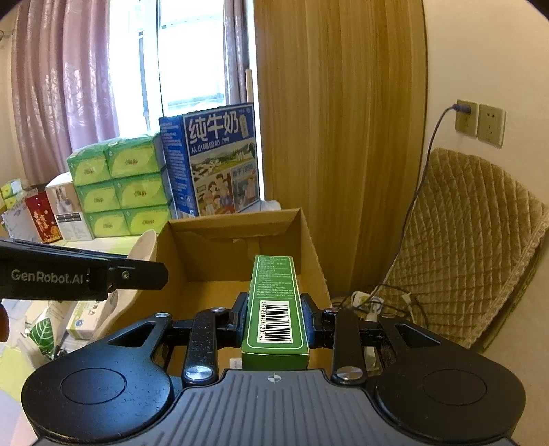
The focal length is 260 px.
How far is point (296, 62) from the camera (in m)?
0.535
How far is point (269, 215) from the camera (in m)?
0.381
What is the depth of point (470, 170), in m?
0.447
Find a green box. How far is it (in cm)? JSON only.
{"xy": [275, 338], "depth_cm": 9.2}
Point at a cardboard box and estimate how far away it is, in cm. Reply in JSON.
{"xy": [210, 146], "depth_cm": 53.0}
